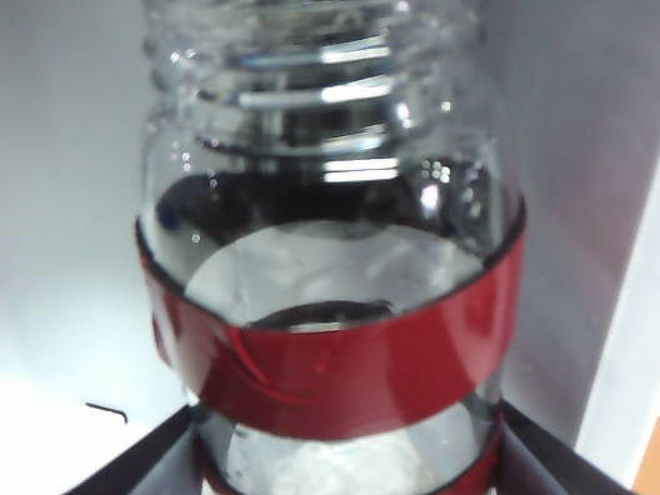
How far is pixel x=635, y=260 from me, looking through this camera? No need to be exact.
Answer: 4 in
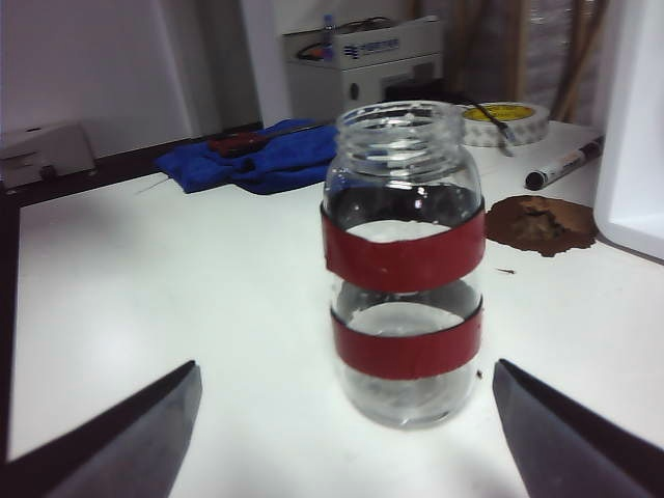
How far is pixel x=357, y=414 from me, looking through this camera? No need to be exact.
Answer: 9 in
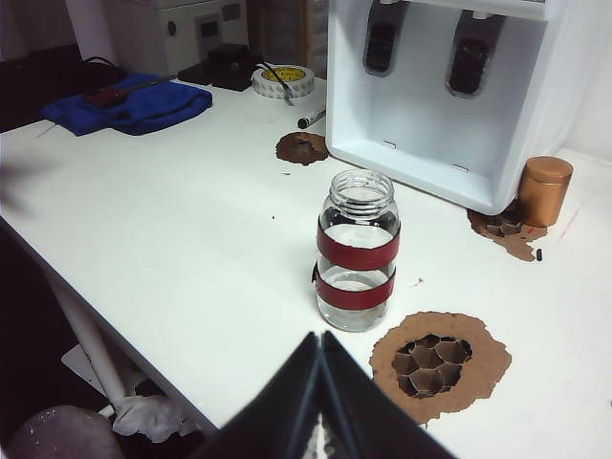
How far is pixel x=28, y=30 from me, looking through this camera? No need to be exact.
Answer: 122 in
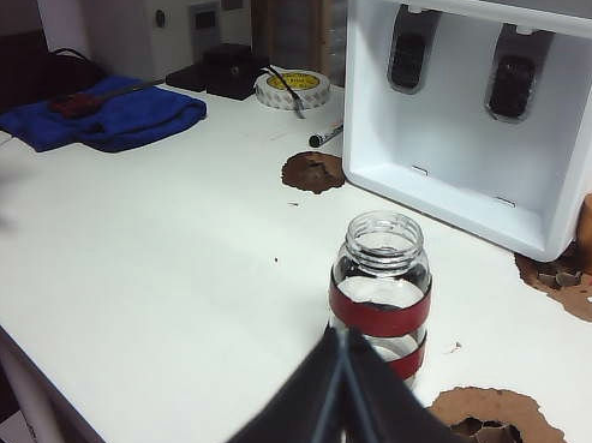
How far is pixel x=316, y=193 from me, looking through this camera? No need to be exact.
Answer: 24 in
